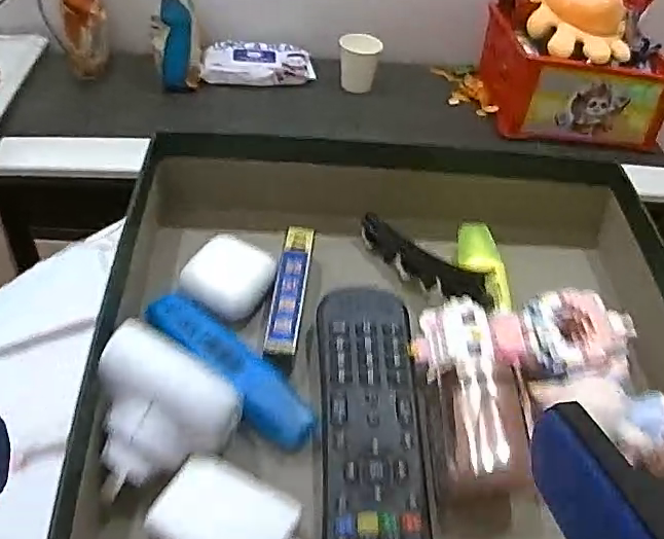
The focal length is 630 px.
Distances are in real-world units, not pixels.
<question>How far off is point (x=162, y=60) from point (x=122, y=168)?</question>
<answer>22.8 cm.</answer>
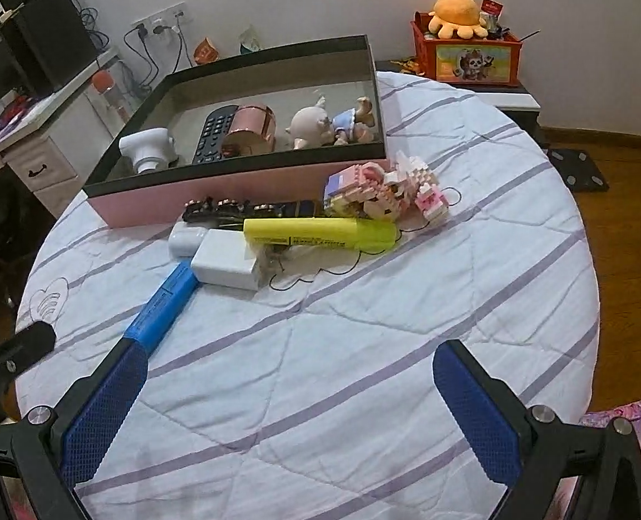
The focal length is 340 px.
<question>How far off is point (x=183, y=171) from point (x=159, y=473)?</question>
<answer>22.1 cm.</answer>
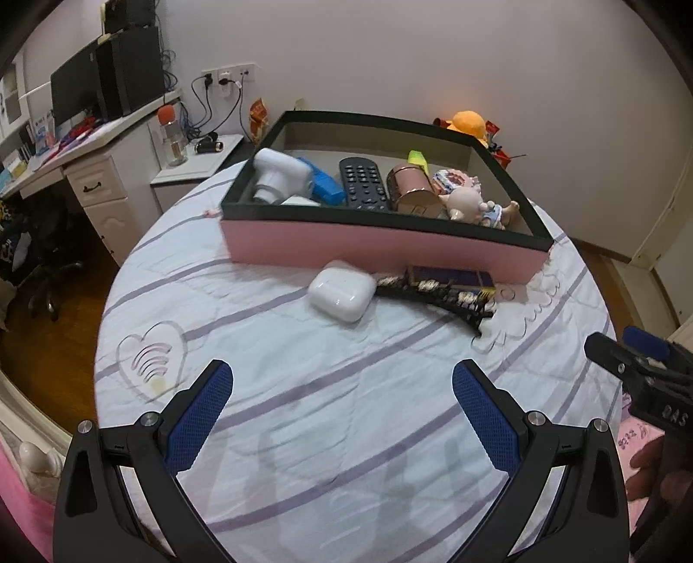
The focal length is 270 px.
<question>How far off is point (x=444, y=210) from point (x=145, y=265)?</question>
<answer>31.0 cm.</answer>
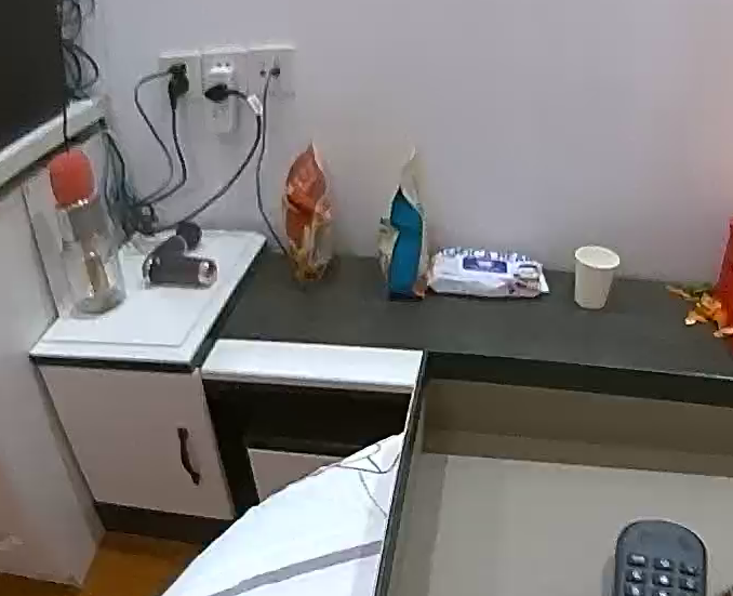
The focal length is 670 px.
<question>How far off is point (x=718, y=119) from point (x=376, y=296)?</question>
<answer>65.4 cm.</answer>
